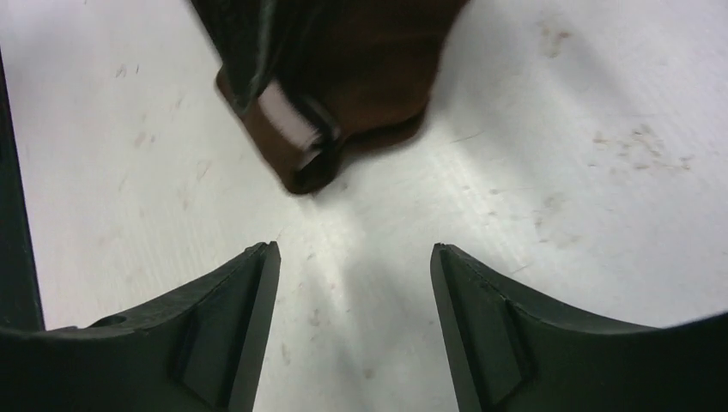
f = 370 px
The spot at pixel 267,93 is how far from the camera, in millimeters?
186 mm
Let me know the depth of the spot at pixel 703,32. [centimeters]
16.8 cm
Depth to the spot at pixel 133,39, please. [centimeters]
27.5 cm
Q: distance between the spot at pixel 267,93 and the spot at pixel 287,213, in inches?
2.6 in
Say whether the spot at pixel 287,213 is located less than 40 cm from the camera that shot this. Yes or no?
yes
